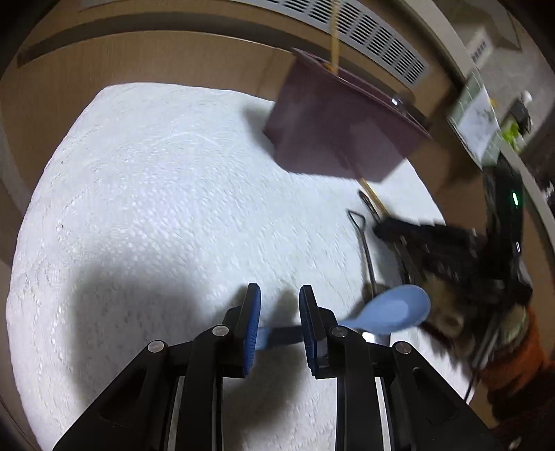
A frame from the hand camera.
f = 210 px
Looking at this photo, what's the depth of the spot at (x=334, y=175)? Maybe 22.6 cm.
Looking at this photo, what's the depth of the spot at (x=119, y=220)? Maybe 11.0 cm.
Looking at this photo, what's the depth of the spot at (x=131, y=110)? Maybe 16.2 cm.
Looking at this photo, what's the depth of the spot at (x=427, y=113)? Maybe 35.4 cm.
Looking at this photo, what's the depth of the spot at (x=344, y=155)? Maybe 19.9 cm.
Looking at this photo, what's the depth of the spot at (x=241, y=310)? Maybe 9.2 cm.
